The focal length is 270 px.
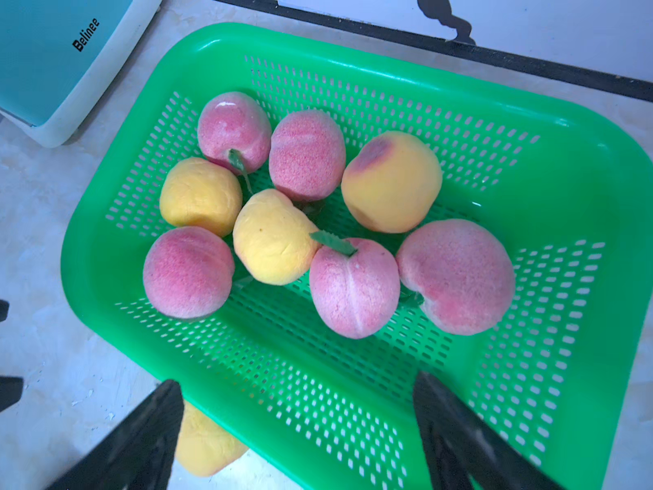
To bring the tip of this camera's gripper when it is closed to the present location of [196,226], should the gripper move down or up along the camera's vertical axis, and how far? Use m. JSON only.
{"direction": "up", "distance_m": 0.063}

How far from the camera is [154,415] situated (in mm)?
74

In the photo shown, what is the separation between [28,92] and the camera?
0.917ft

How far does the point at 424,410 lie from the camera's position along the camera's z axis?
93 millimetres

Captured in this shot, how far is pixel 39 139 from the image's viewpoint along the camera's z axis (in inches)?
12.45

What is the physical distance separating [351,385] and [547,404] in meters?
0.135

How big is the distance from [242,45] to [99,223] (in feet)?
0.625

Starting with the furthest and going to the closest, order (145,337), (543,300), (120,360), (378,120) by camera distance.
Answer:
(120,360) > (378,120) > (543,300) > (145,337)

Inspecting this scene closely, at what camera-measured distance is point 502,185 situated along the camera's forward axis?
9.74 inches

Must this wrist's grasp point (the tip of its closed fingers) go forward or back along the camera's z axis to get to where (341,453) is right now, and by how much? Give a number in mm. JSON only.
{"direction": "forward", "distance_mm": 79}

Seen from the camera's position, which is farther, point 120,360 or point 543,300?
point 120,360

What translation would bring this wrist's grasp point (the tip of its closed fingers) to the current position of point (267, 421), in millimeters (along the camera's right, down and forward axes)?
(-29, 56, 78)

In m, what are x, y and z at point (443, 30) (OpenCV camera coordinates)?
(0.134, -0.234, 0.331)

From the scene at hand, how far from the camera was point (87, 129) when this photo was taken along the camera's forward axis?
347 mm

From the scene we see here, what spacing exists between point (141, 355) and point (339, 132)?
224 millimetres

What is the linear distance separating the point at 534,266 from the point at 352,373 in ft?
0.550

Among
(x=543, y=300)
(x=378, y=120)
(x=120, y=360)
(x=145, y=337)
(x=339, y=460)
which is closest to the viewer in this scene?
(x=339, y=460)

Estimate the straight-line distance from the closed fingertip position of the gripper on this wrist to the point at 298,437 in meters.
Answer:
0.098

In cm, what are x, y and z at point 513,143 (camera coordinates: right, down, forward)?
(13.4, -6.9, 21.5)

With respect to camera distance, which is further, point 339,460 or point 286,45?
point 286,45

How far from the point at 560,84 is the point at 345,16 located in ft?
0.823

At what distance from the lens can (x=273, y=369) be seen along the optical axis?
227mm

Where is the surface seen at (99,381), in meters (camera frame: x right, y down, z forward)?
(-0.251, 0.140, 0.280)

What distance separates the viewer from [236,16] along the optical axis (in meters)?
0.361

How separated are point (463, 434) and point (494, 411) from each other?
17.3 centimetres

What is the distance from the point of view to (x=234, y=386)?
0.186 m

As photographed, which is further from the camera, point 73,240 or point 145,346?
point 73,240
